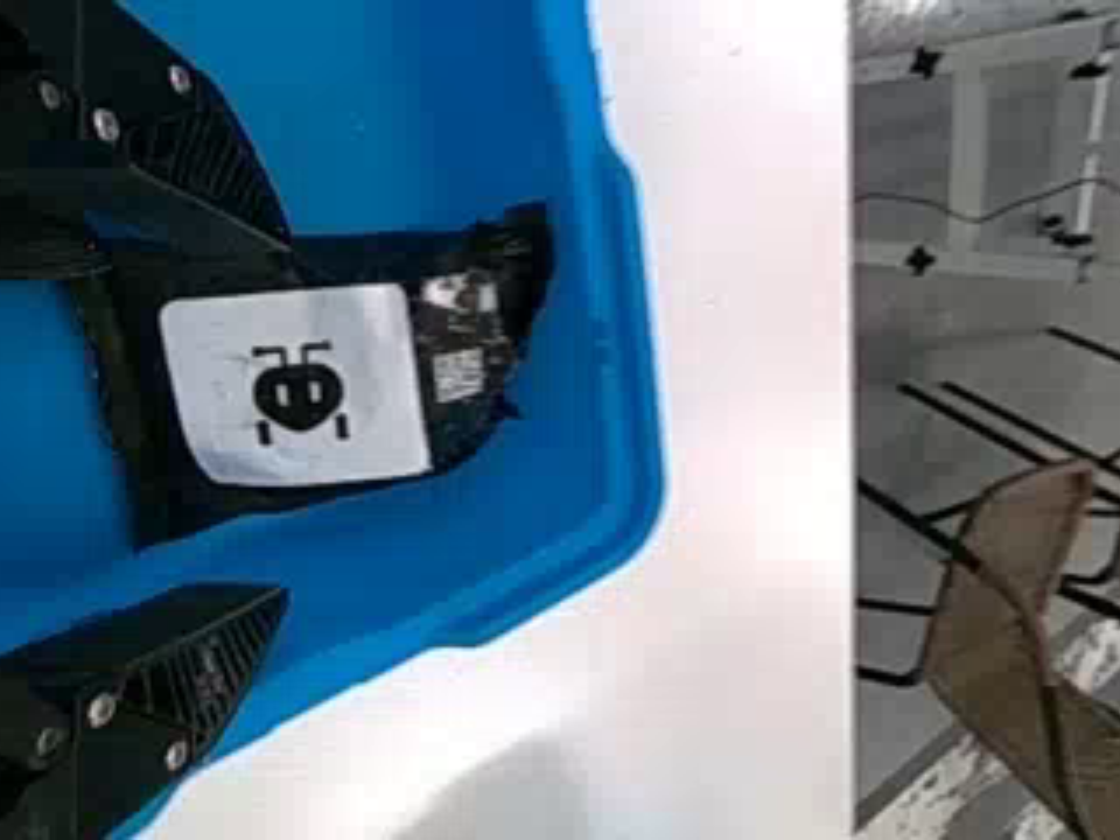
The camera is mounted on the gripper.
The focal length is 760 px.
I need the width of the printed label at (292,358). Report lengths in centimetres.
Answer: 6.5cm
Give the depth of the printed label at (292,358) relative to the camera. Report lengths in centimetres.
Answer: 19.7cm
